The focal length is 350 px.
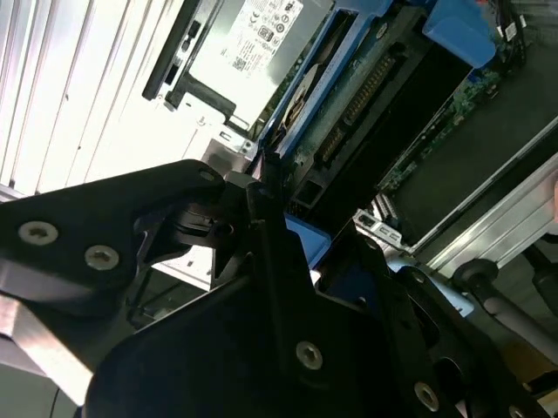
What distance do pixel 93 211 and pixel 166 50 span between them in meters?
0.260

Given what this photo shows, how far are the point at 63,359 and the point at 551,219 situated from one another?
726 mm

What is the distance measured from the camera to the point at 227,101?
1.066 ft

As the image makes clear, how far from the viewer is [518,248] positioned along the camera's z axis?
620 mm

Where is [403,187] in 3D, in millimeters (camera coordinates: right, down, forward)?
(189, -30, 518)

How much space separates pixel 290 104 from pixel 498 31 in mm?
336

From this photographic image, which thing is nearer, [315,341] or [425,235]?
[315,341]

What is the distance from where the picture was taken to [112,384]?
0.052m

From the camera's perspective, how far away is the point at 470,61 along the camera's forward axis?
0.096 meters

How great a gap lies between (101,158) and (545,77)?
0.594 m

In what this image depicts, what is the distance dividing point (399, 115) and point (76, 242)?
0.312ft

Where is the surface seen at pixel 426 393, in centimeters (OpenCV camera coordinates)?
(3.1, 3.8, 7.0)

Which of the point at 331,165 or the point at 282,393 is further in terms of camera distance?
the point at 331,165

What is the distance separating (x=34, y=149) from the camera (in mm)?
531

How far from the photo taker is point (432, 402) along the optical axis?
0.225ft

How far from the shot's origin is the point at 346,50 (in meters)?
0.130

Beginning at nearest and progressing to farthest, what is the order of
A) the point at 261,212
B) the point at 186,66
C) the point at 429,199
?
the point at 261,212 < the point at 186,66 < the point at 429,199

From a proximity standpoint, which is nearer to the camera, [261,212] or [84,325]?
[84,325]

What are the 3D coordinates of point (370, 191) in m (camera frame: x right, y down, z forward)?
(0.033, -0.006, 0.122)

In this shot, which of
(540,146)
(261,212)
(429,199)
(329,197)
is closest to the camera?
(261,212)

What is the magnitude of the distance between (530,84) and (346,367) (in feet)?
1.483

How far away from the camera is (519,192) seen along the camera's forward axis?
0.557m

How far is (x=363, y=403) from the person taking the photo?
0.066 metres
